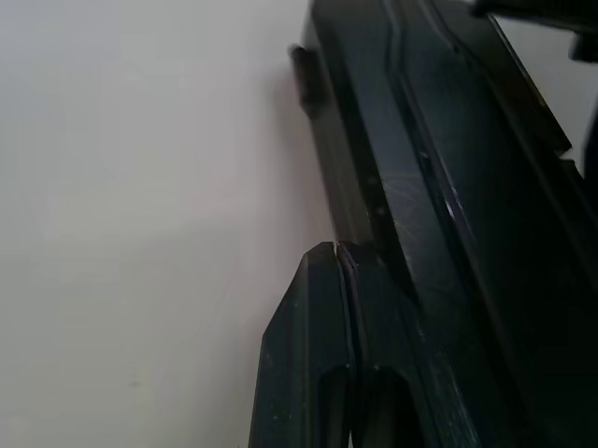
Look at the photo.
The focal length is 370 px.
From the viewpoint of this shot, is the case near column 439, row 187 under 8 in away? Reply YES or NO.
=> YES
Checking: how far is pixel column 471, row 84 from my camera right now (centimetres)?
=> around 10.7 cm
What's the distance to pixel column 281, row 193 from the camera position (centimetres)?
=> around 12.1 cm
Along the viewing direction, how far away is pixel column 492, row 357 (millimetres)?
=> around 74 mm
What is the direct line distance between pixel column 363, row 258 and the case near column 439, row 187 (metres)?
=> around 0.028 m
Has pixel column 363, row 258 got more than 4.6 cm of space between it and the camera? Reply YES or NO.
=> YES
